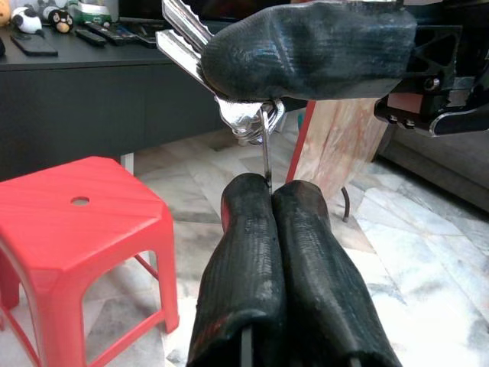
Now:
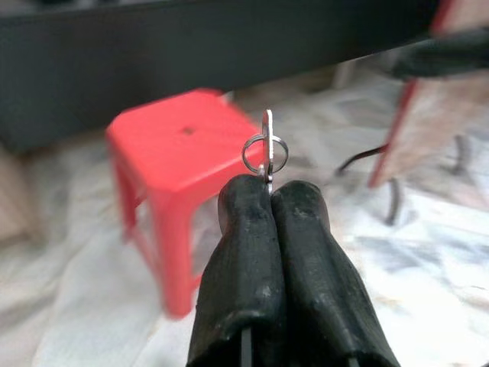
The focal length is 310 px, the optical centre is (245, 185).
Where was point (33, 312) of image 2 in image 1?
out of view
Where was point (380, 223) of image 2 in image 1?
hidden
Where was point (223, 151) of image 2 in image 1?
[122, 219]
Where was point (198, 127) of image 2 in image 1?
[94, 194]
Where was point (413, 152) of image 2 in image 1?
hidden
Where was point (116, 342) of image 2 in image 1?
out of view
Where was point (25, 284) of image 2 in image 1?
out of view
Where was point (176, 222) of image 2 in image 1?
[66, 303]
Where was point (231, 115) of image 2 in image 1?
[131, 180]
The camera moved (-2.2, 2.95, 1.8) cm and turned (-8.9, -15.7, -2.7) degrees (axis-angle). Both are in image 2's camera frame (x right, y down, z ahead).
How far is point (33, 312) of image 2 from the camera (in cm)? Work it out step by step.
In image 1: out of view, so can't triangulate
Depth ≈ 79.3 cm
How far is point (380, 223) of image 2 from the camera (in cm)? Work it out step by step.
In image 1: hidden, so can't triangulate
Depth ≈ 104.9 cm
